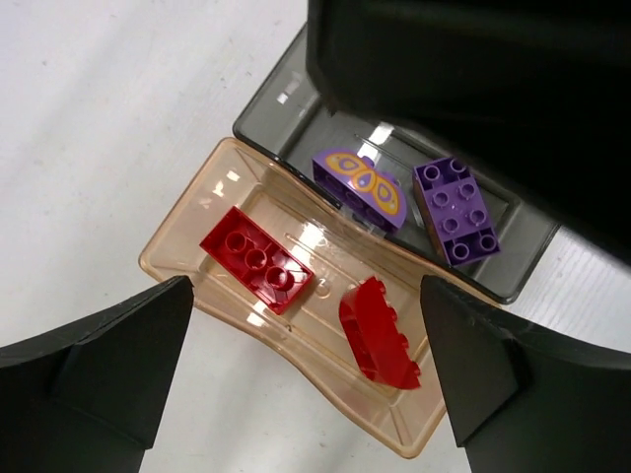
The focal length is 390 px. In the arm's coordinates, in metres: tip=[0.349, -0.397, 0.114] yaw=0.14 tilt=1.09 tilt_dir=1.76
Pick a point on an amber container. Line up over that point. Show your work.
Amber container: at (173, 258)
Spot straight below the gripper: (323, 297)
Offset right in the image: about -0.077 m
Offset up in the image: about 0.019 m
Image right, in the arm's axes = (cos(yaw), sin(yaw)) = (cos(0.14), sin(0.14)) = (0.990, 0.140)
Image up, in the arm's axes = (-sin(yaw), cos(yaw)) = (-0.140, 0.990)
Move = offset right * image right + offset up * image up = -0.077 * (0.990, 0.140) + 0.019 * (-0.140, 0.990) = (-0.079, 0.008) m
Target = tip + move = (0.349, -0.397) + (-0.079, 0.008) = (0.270, -0.389) m
Length of the move = sqrt((-0.079)^2 + 0.008^2) = 0.079 m
Lined up already (within 0.02 m)? 0.079 >= 0.02, so no
